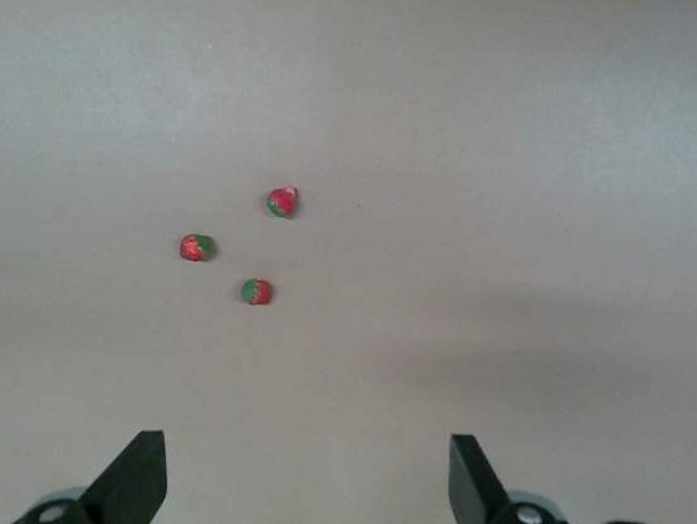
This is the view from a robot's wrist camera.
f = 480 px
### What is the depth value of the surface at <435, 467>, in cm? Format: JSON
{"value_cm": 64}

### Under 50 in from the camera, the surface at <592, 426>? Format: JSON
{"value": true}

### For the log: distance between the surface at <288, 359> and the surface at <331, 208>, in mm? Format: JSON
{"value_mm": 200}

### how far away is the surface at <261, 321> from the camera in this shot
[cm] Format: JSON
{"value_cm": 61}

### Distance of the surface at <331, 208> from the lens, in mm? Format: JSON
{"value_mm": 579}

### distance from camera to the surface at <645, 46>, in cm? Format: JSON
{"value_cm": 54}

